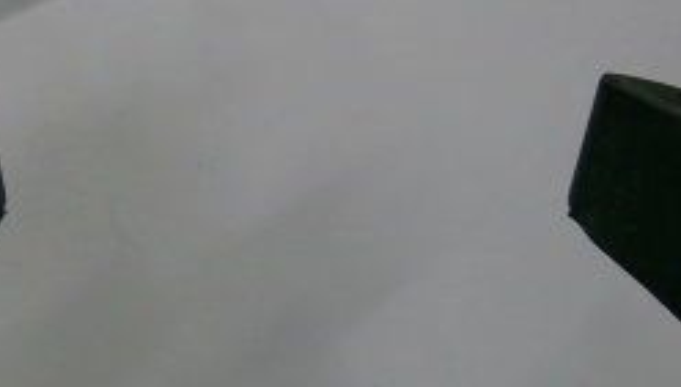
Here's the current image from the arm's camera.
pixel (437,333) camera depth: 18.9cm.
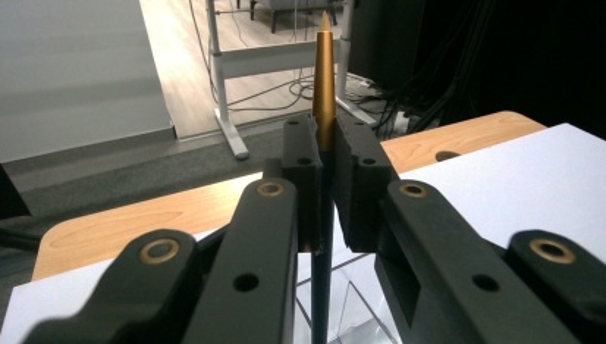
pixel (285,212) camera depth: 7.1cm.
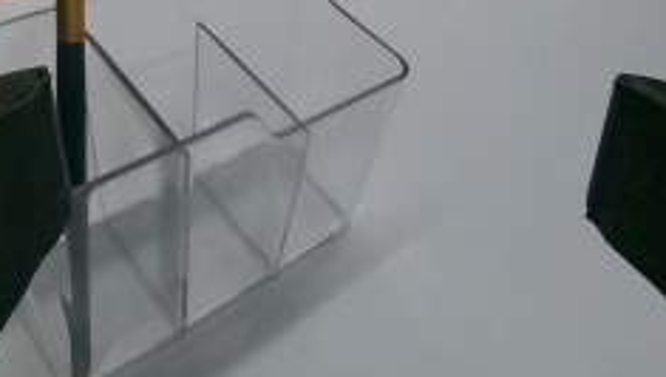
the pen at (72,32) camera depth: 15.7cm.
